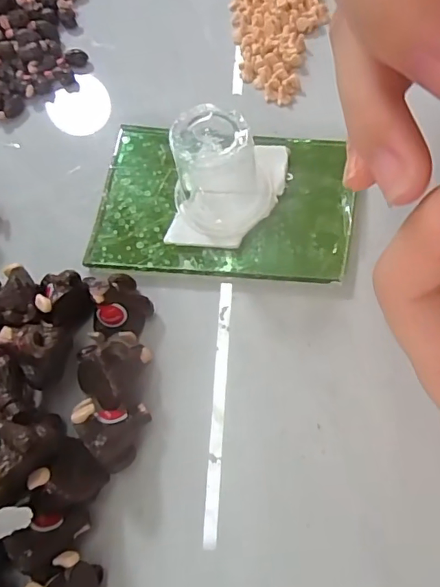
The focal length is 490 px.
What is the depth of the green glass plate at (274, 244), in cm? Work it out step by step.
Opposite edges: (103, 194), (355, 213)
Actual size: about 10.3 cm
Apparent size = sqrt((355 - 103)^2 + (213 - 194)^2) = 253 px
Distance = focal length * actual size / apparent size = 490 * 10.3 / 253 = 19.9 cm
